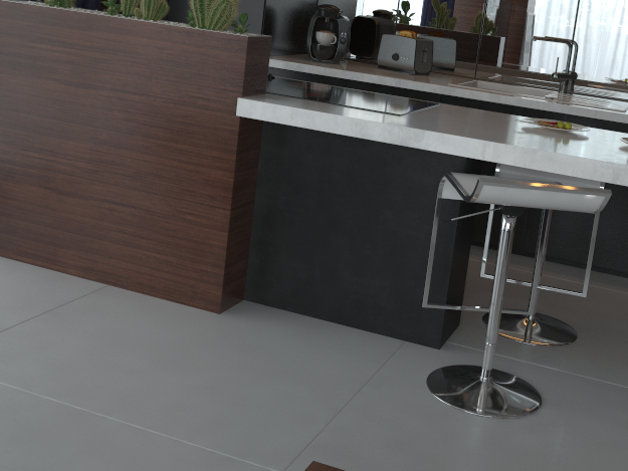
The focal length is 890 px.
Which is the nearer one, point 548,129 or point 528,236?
point 548,129

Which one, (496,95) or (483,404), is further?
(496,95)

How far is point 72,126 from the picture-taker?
127 inches

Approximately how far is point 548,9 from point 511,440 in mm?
2814

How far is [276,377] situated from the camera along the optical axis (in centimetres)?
272

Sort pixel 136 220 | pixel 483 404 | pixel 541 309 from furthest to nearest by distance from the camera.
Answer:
1. pixel 541 309
2. pixel 136 220
3. pixel 483 404

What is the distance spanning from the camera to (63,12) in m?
3.15

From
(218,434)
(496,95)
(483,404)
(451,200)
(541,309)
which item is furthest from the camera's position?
(496,95)

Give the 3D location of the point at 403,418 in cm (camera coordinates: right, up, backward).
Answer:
(25, -50, -254)

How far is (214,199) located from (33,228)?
78 centimetres

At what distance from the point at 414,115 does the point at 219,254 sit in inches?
32.2

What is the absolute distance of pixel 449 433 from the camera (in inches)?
97.9

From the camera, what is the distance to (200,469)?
7.22 ft

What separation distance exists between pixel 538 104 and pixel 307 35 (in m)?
1.33

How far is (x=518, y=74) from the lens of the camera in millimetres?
4703

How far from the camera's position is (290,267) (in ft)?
10.5

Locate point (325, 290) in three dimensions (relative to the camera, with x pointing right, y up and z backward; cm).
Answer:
(4, -19, -317)

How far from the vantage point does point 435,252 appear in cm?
297

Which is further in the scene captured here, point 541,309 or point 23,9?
point 541,309

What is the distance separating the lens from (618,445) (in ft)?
8.24

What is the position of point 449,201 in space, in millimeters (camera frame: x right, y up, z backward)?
(447, 112, -2915)

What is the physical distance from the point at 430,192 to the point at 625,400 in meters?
0.89

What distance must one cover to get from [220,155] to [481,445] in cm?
127
